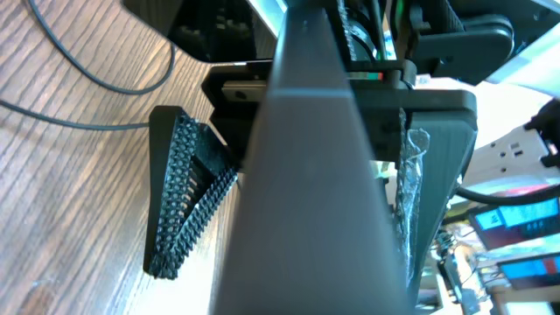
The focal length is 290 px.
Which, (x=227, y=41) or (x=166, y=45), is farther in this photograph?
(x=166, y=45)

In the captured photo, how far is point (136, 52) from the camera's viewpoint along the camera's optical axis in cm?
35.1

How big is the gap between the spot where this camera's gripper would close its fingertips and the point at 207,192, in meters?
0.077

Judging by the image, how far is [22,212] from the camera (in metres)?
0.221

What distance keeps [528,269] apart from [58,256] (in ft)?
8.841

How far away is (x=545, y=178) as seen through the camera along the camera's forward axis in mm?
301

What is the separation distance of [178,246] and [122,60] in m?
0.285

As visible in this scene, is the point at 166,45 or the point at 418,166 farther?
the point at 166,45

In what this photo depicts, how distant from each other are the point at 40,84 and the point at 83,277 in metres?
0.178

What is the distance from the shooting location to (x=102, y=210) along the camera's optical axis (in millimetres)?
266

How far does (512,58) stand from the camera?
0.171m

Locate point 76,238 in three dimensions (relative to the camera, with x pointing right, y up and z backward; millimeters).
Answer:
(-177, -69, -243)

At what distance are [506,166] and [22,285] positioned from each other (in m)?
0.474

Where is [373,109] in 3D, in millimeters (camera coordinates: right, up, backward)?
(34, 18, -104)

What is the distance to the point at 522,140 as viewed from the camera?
1.049 ft

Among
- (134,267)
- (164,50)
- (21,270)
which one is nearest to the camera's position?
(21,270)

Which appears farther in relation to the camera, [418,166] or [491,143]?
[491,143]

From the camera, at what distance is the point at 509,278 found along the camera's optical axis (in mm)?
2073

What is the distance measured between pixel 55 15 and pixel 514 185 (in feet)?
1.743

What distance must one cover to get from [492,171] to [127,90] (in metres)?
0.436

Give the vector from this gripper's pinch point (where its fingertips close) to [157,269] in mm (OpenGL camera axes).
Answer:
(-54, -16, -31)

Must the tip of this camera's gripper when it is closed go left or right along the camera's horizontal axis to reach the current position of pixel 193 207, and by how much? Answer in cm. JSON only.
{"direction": "left", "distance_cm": 4.5}

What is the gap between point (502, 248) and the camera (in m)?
2.026

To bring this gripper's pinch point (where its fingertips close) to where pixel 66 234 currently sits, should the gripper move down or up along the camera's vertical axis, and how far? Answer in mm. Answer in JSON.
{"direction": "down", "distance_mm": 30}

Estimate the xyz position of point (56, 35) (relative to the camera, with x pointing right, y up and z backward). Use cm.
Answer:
(-22.5, 12.3, -28.2)

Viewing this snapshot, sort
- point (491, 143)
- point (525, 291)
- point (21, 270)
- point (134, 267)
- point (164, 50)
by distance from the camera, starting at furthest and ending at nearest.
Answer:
point (525, 291), point (164, 50), point (491, 143), point (134, 267), point (21, 270)

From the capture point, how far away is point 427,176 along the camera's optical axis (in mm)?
91
